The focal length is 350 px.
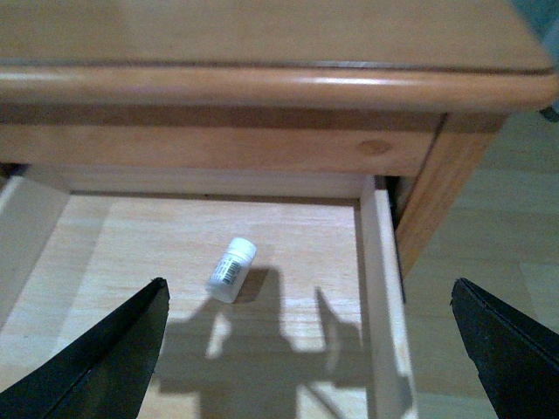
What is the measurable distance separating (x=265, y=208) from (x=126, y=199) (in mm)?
158

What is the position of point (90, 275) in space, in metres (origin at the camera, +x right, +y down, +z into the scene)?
(-0.190, 0.062, 0.347)

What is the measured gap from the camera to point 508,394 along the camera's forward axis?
80 mm

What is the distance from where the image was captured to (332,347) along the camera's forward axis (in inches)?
11.87

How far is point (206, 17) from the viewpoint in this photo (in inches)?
9.08

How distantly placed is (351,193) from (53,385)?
0.342 m

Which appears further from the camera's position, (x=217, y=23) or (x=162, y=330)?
(x=217, y=23)

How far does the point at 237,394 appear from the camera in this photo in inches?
11.12

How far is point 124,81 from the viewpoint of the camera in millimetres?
196

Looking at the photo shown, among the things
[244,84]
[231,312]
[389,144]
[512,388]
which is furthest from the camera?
[231,312]

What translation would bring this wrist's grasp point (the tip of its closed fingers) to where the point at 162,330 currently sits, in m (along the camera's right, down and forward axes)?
(-0.041, 0.010, -0.003)

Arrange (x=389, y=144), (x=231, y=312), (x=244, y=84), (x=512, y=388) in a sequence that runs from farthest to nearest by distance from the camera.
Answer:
(x=231, y=312) → (x=389, y=144) → (x=244, y=84) → (x=512, y=388)

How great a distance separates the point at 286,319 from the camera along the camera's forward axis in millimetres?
317

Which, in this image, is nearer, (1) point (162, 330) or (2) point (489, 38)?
(1) point (162, 330)

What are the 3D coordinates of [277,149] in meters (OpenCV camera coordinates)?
(-0.002, -0.046, 0.249)

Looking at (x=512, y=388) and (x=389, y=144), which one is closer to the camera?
(x=512, y=388)

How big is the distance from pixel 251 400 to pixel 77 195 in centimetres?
29.6

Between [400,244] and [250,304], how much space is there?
0.158m

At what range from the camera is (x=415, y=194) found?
281mm

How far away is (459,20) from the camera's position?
0.224 metres

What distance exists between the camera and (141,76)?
19.6 centimetres

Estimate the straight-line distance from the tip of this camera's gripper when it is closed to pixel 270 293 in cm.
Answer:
23.8

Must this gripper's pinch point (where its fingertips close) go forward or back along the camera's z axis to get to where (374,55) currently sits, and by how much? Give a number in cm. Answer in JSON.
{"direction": "forward", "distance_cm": 9.8}

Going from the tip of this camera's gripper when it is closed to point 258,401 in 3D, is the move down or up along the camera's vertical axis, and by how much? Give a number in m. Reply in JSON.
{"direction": "down", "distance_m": 0.130}

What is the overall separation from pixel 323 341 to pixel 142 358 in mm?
244

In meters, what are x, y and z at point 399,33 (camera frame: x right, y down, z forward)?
(0.074, -0.112, 0.214)

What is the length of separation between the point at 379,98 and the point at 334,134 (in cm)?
4.6
